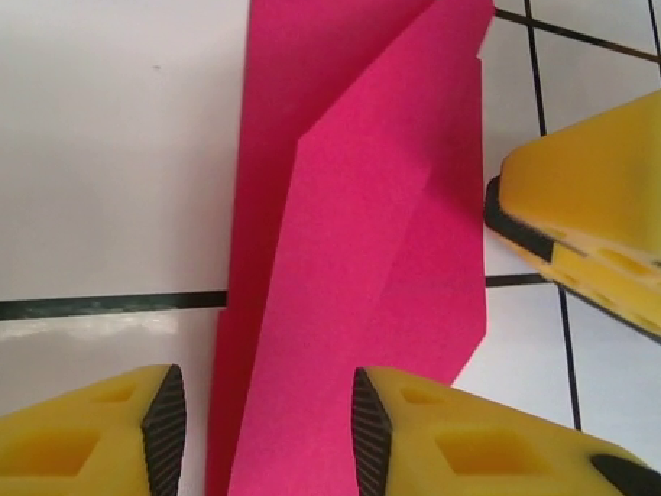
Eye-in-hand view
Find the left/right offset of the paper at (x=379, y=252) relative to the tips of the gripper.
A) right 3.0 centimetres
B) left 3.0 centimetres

A) right 3.0 centimetres

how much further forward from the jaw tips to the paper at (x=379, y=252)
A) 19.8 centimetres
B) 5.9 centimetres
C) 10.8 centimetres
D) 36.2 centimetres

B) 5.9 centimetres

